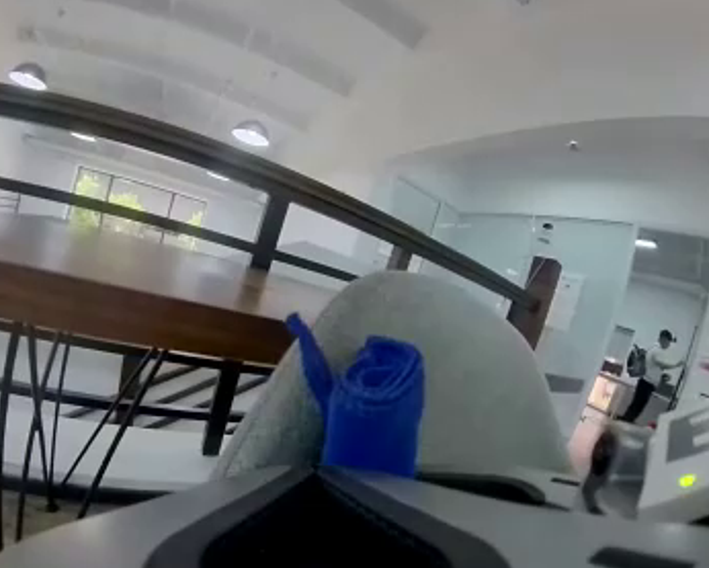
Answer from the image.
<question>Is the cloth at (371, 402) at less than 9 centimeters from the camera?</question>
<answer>Nope.</answer>
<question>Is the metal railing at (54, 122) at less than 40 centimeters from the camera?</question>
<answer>Nope.</answer>
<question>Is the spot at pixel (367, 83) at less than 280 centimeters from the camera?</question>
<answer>Nope.</answer>
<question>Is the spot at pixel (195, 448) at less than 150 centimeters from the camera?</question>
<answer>Yep.</answer>
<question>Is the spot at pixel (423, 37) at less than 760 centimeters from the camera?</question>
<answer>Yep.</answer>
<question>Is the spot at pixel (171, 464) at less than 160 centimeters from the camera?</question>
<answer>Yep.</answer>
